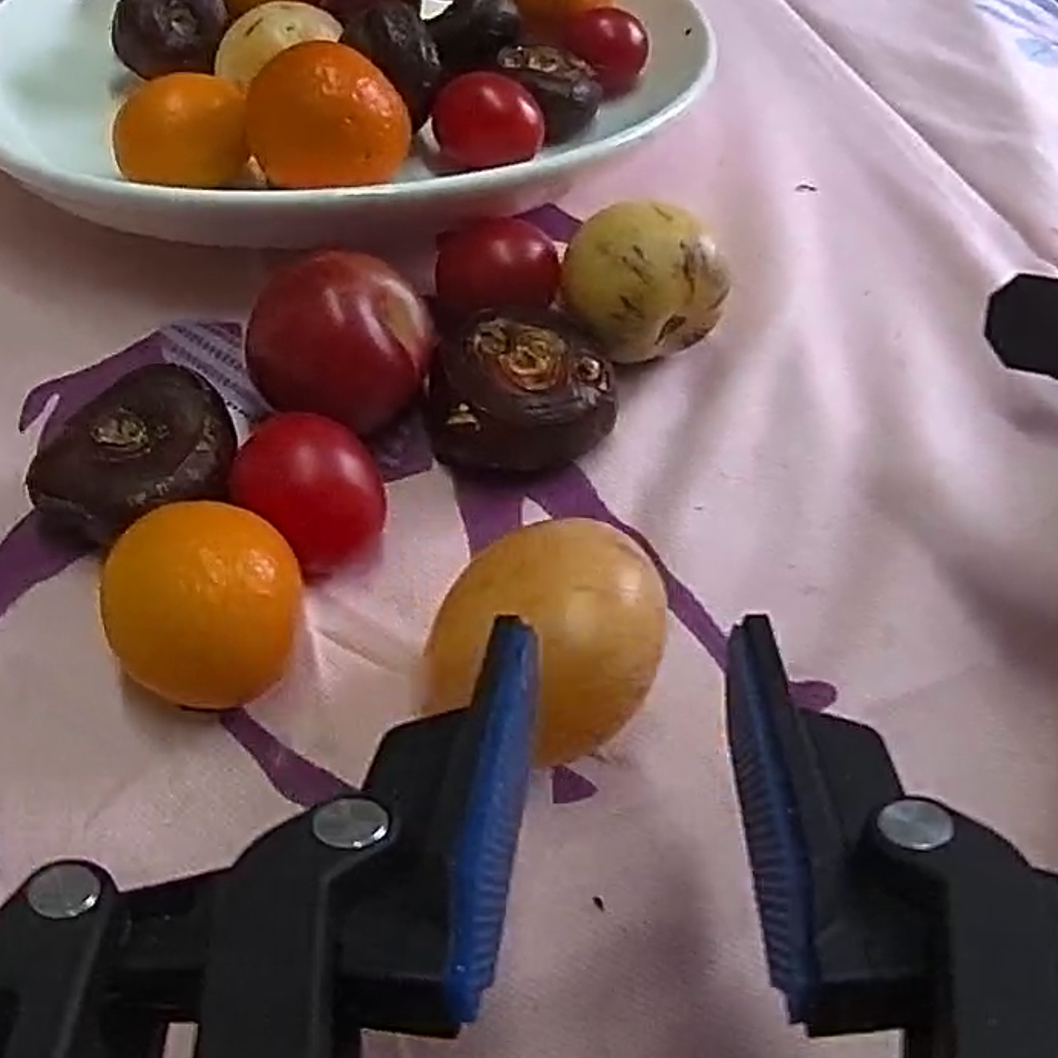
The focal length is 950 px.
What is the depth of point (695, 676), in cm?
17.8
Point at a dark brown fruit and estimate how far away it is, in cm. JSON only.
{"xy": [151, 439], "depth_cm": 17.0}
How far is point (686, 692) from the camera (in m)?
0.174
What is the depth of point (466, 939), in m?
0.065
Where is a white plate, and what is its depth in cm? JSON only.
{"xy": [40, 86], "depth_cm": 25.9}
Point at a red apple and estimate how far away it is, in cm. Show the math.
Location: (338, 328)
Endpoints: (251, 310), (429, 365)
Apparent size = √((429 - 251)² + (365 - 310)²) = 186 px
Actual size ≈ 3.9 cm
Distance from the camera = focal length · actual size / apparent size = 950 · 3.9 / 186 = 19.9 cm
